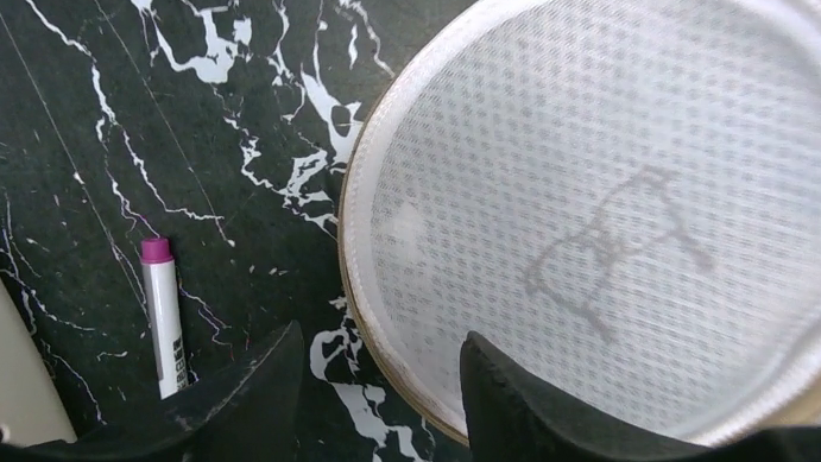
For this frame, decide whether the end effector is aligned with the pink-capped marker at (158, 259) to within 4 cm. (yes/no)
no

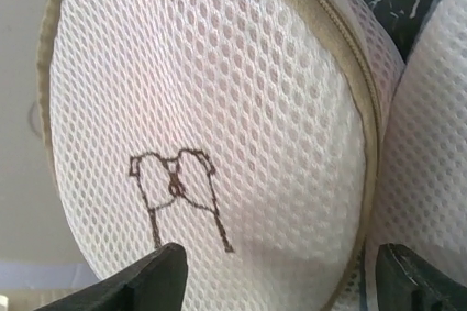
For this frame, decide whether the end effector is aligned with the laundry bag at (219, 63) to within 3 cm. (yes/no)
no

